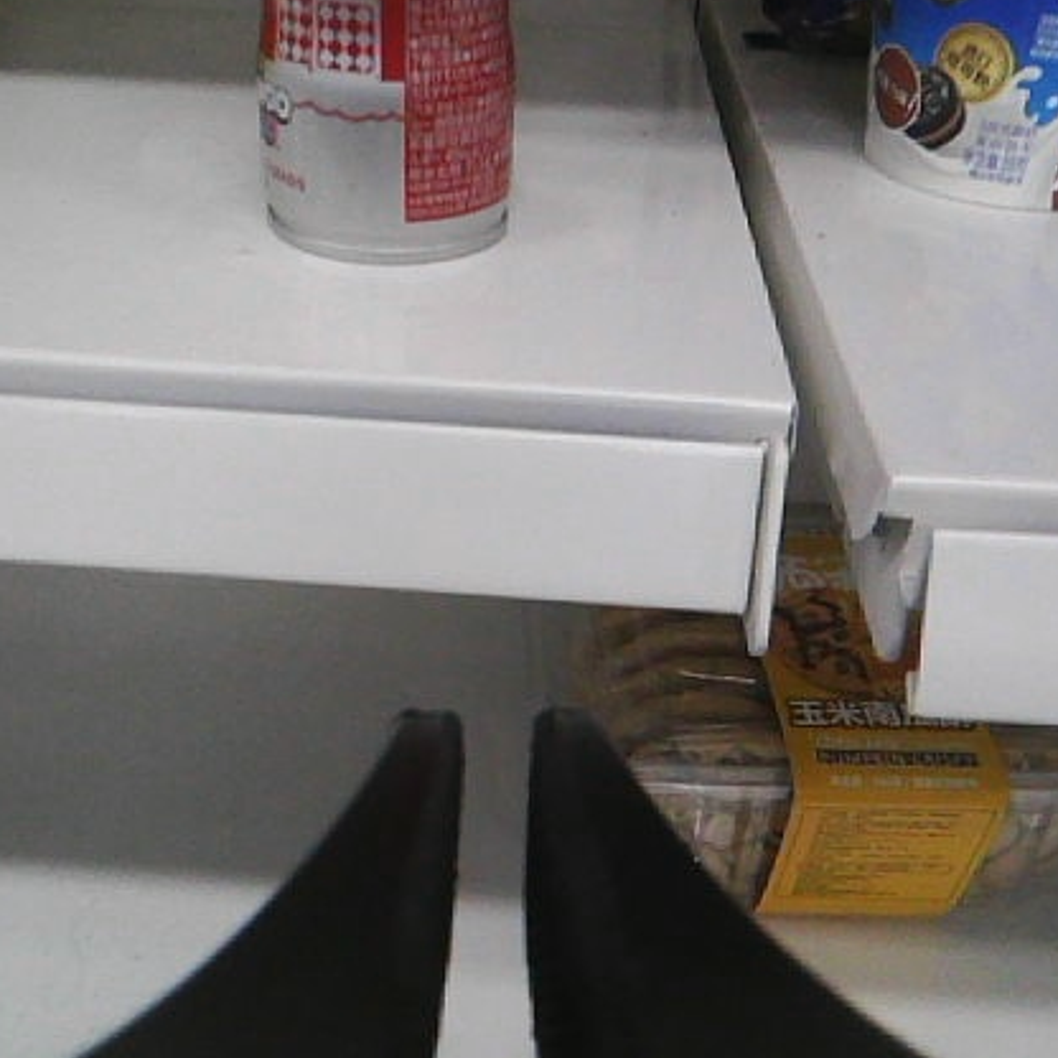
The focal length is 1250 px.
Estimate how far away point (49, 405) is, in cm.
21.1
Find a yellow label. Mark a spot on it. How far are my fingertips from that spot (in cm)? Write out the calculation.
Where the fingertips would meet: at (505, 807), depth ≈ 12.0 cm
Yellow label: at (899, 794), depth ≈ 42.6 cm
Ahead = object depth - fingertip depth = 42.6 - 12.0 = 30.6 cm
Right of the fingertips ≈ 13.2 cm
Down from the fingertips ≈ 7.1 cm
Straight-line distance = √(ahead² + right² + down²) = √(30.6² + 13.2² + 7.1²) = 34.1 cm
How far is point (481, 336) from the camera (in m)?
0.229
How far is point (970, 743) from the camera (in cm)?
43.9
